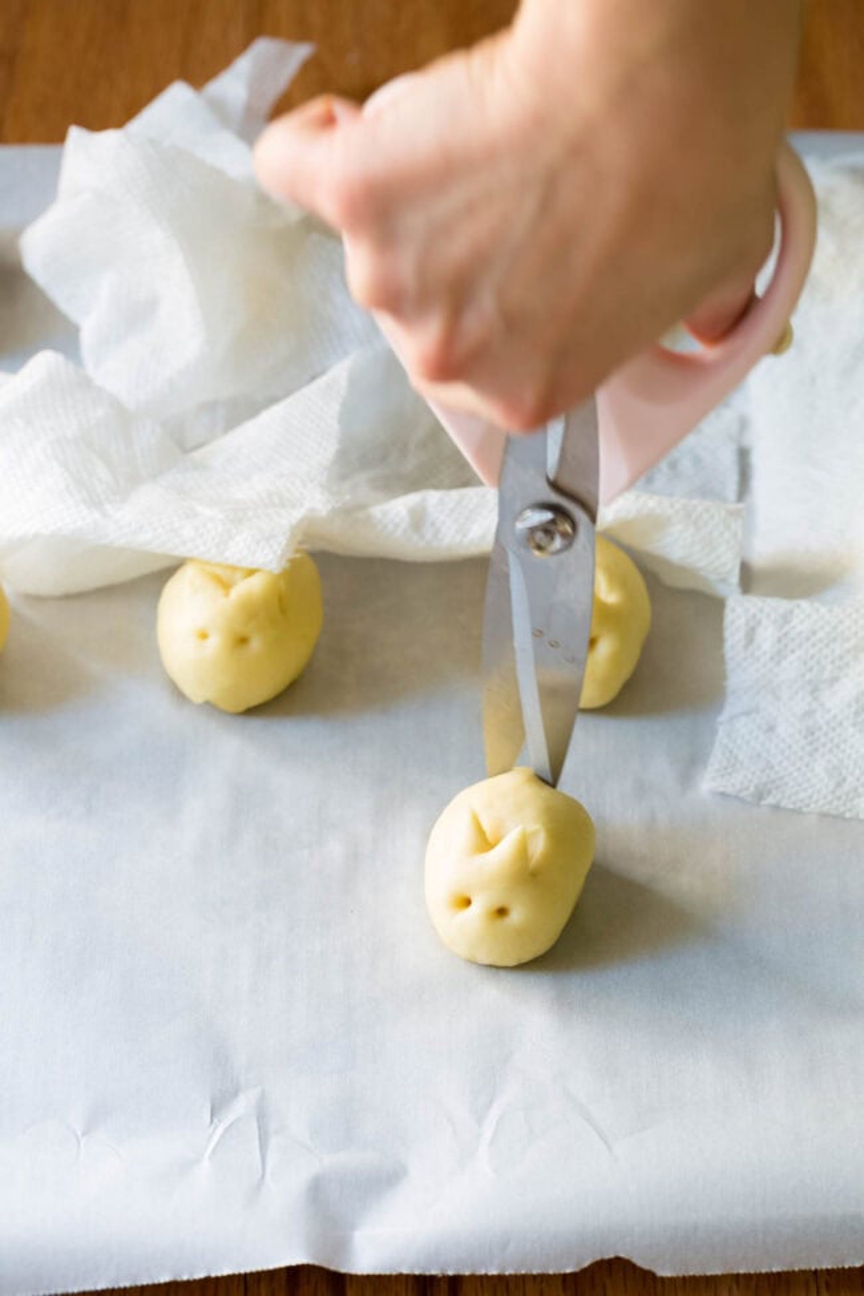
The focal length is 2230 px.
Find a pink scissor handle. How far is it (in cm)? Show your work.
Position in the image: (677, 375)
Edge pixels: (488, 484), (815, 237)
Span in the image = √((815 − 488)² + (484 − 237)²) = 410 px
Real span ≈ 9.2 cm
Depth = focal length × real span ÷ span in the image = 2230 × 9.2 ÷ 410 = 50.0 cm
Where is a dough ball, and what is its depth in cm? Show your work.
Position in the image: (507, 868)
Edge pixels: (471, 961), (540, 780)
Span in the image = √((540 − 471)² + (961 − 780)²) = 194 px
Real span ≈ 5.1 cm
Depth = focal length × real span ÷ span in the image = 2230 × 5.1 ÷ 194 = 58.6 cm
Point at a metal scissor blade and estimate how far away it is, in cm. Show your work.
Position in the image: (540, 594)
Edge pixels: (535, 770), (558, 422)
Span in the image = √((558 − 535)² + (770 − 422)²) = 349 px
Real span ≈ 8.9 cm
Depth = focal length × real span ÷ span in the image = 2230 × 8.9 ÷ 349 = 56.9 cm
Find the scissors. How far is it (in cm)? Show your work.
Position in the image: (588, 480)
Edge pixels: (487, 767), (795, 156)
Span in the image = √((795 − 487)² + (767 − 156)²) = 684 px
Real span ≈ 16.4 cm
Depth = focal length × real span ÷ span in the image = 2230 × 16.4 ÷ 684 = 53.5 cm
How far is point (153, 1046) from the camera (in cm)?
57.4
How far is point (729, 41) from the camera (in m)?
0.38
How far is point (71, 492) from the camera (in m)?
0.65
